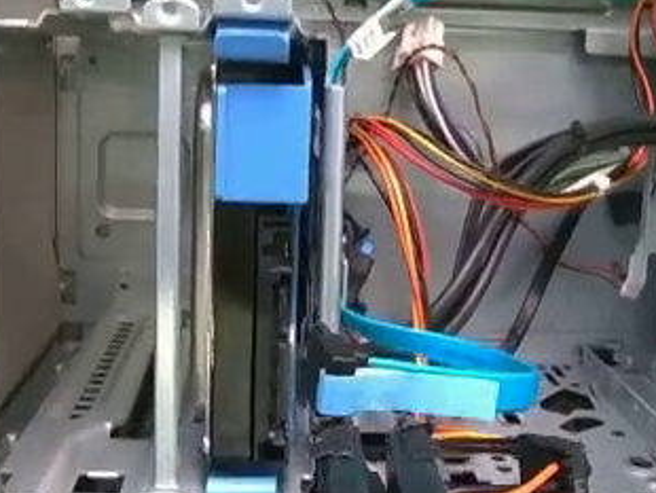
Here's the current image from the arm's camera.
| nearer to lens (the point at <202, 140> / the point at <650, 13>) | the point at <202, 140> |
| nearer to lens (the blue-railed grey metal disk near <261, 276> / the point at <379, 26>) | the blue-railed grey metal disk near <261, 276> |
| nearer to lens (the point at <172, 246> / the point at <551, 56>) | the point at <172, 246> |
| the point at <164, 26> z-depth | 184 mm |
| Distance (the point at <551, 56>, the point at <650, 13>) | 43 mm |
